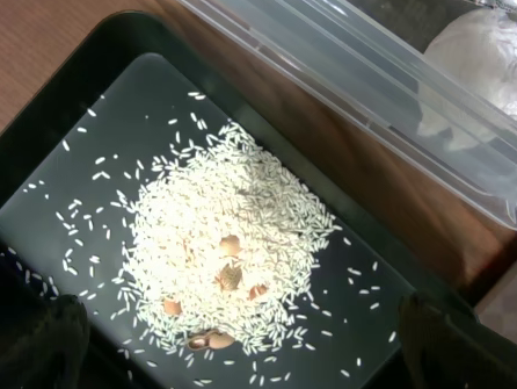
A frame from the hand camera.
The black tray at (132, 50) lies ahead of the gripper tips, along the gripper axis, by 7 inches.
